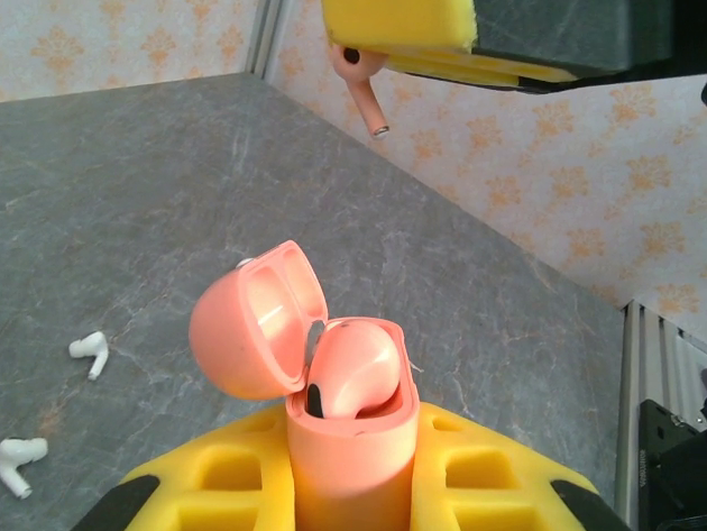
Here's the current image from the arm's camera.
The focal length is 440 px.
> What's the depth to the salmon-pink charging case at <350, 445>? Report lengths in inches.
approx. 2.4 in
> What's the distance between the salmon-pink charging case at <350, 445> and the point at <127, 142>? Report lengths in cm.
approx. 52.0 cm
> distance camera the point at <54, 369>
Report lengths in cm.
approx. 28.3 cm
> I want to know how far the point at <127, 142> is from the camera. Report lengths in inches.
approx. 19.1 in
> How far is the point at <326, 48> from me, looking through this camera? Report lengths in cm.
approx. 72.6 cm
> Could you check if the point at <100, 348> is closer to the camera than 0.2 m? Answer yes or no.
no
